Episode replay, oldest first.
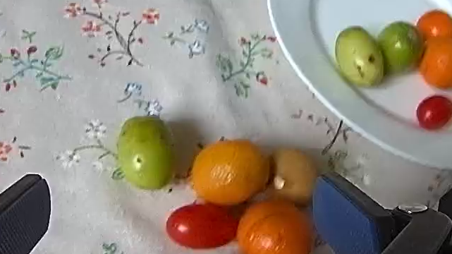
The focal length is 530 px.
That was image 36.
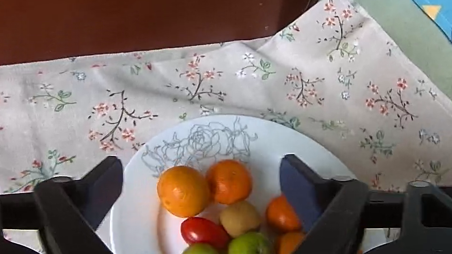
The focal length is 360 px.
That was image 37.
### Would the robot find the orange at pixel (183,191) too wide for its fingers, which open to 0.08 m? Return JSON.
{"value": false}

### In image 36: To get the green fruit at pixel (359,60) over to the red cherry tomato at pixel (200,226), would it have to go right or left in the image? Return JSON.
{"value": "left"}

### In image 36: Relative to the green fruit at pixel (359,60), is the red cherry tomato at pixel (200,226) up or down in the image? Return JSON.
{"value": "down"}

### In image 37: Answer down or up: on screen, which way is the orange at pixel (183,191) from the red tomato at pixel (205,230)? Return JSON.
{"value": "up"}

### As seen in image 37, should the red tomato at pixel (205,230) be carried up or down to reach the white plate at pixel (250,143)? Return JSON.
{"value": "up"}

